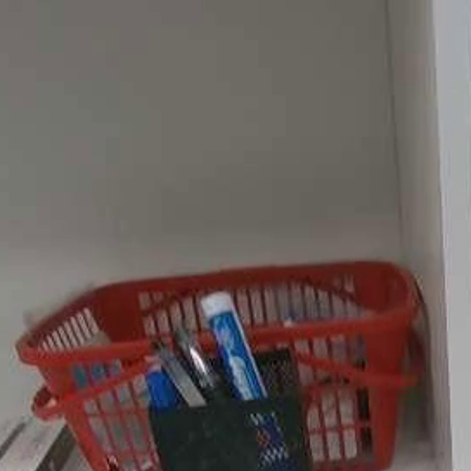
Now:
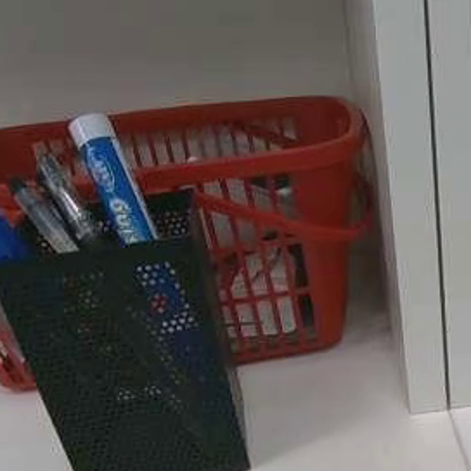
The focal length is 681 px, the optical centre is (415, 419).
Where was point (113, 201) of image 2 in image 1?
[232, 359]
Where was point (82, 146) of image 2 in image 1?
[211, 317]
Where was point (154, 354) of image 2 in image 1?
out of view
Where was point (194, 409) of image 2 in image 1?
out of view
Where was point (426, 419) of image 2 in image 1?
out of view
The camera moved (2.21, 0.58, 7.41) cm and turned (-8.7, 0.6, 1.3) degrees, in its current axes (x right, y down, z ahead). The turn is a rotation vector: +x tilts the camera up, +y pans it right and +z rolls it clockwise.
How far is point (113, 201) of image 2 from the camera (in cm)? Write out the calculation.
Same point in image 1: (232, 359)
Lens distortion: small
With the camera's turn undone = (232, 359) rotated by (8.7, -0.6, -1.3) degrees = (217, 257)
Shift in x = 217 - 113 = 104 px
Pixels from centre = 217 - 415 = -198 px
Depth = (focal length * move right - pixels from centre * move ahead) / shift = (681 * 2.21 - (-198) * 7.41) / 104 = (1505.01 - (-1467.18)) / 104 = 2972.19 / 104 = 28.6 cm
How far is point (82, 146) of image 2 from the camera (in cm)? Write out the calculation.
Same point in image 1: (211, 317)
Lens distortion: small
With the camera's turn undone = (211, 317) rotated by (8.7, -0.6, -1.3) degrees = (192, 212)
Shift in x = 192 - 82 = 110 px
Pixels from centre = 192 - 415 = -223 px
Depth = (focal length * move right - pixels from centre * move ahead) / shift = (681 * 2.21 - (-223) * 7.41) / 110 = (1505.01 - (-1652.43)) / 110 = 3157.44 / 110 = 28.7 cm
